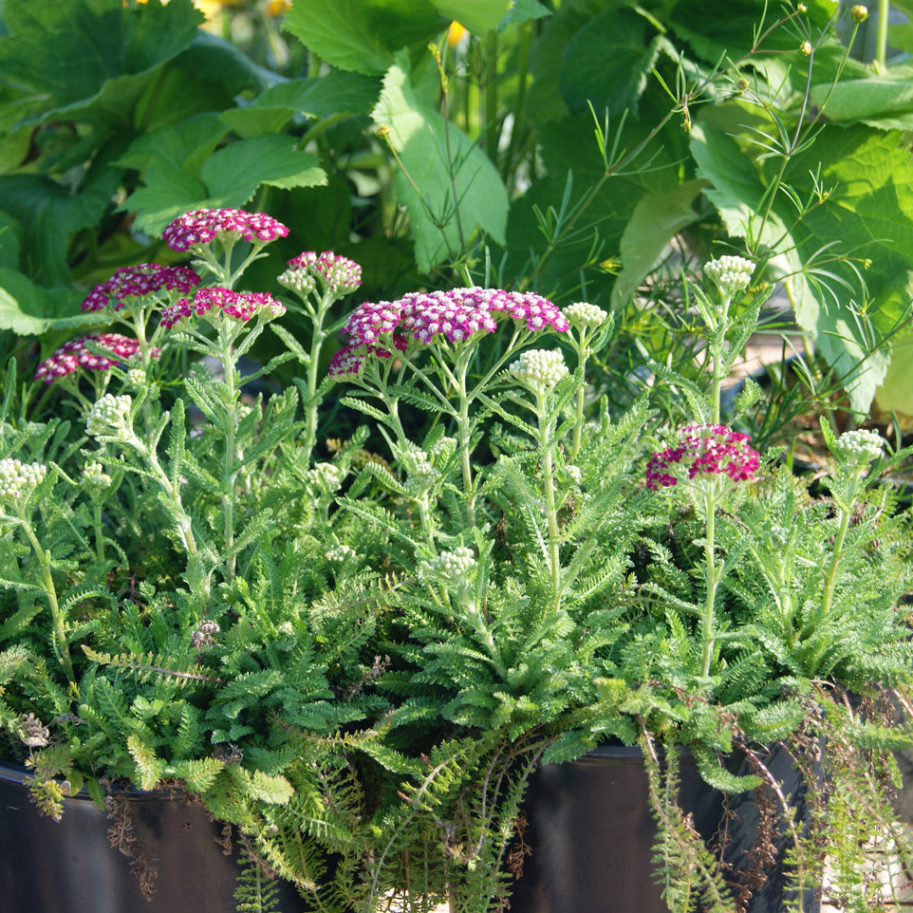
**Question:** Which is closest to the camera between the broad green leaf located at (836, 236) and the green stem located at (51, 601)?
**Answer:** The green stem is closest.

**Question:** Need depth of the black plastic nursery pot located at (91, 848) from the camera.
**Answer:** Roughly 71.2 centimetres.

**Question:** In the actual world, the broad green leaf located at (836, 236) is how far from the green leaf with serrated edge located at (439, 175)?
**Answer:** My estimate is 22.0 centimetres.

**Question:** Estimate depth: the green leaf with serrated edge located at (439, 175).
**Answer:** About 90.0 centimetres from the camera.

